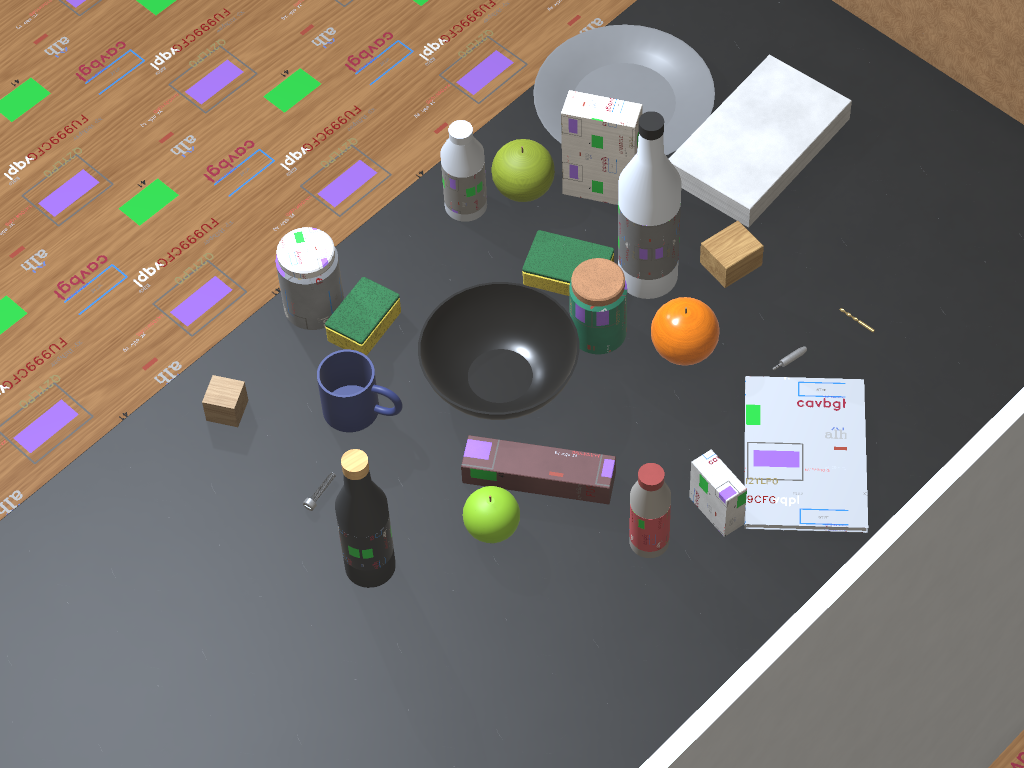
How far is the bottle located at (463, 173) away from the point at (497, 541)? Answer in a sentence. The actual distance between the bottle located at (463, 173) and the point at (497, 541) is close to 0.50 meters.
How far is the point at (478, 234) away from the block located at (731, 254)? Answer in a sentence. The actual distance between the point at (478, 234) and the block located at (731, 254) is close to 0.33 meters.
How far is the plate located at (629, 76) away from the point at (779, 172)? Answer in a sentence. The actual distance between the plate located at (629, 76) and the point at (779, 172) is close to 0.27 meters.
